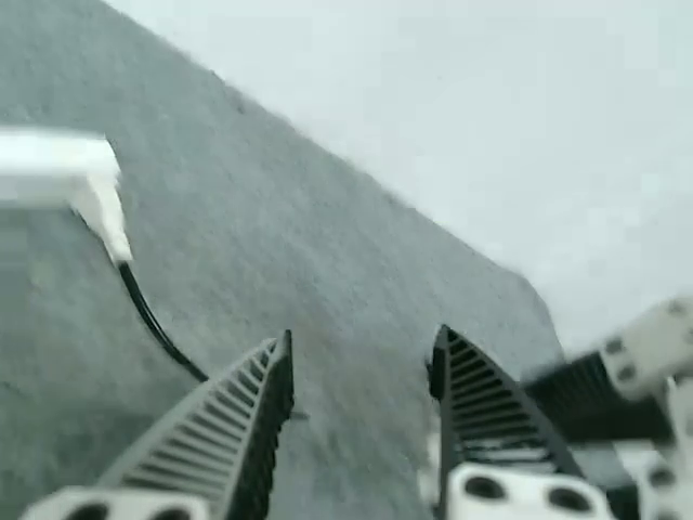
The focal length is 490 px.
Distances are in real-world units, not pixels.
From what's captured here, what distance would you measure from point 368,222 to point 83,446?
0.750ft

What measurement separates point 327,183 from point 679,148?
1.305 feet

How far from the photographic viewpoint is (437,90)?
1.415ft

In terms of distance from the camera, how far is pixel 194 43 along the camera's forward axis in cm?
34.7

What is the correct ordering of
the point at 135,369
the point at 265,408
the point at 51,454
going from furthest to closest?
the point at 135,369
the point at 51,454
the point at 265,408

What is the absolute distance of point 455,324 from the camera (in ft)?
1.139

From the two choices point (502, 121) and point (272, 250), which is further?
point (502, 121)

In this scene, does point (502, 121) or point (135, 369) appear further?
point (502, 121)

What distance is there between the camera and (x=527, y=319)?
1.443 ft

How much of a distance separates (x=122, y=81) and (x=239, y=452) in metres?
0.229

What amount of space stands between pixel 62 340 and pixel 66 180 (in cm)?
6.5

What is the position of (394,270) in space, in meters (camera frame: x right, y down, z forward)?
(0.035, 0.006, 0.331)

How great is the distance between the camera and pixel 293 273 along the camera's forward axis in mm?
261

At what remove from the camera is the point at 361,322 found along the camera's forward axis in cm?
27.7

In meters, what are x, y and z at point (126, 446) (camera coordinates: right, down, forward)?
(-0.072, 0.061, 0.162)

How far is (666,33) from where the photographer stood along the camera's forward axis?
40.6cm

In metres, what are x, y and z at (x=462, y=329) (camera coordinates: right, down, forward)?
(0.085, 0.049, 0.350)

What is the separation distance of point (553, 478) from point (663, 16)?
0.459m

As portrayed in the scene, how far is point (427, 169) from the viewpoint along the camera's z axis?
1.555 ft

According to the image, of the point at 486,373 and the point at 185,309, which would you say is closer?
the point at 486,373

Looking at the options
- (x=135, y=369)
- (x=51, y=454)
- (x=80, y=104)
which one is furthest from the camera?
(x=80, y=104)

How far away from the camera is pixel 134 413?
0.556ft

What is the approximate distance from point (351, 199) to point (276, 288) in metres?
0.118
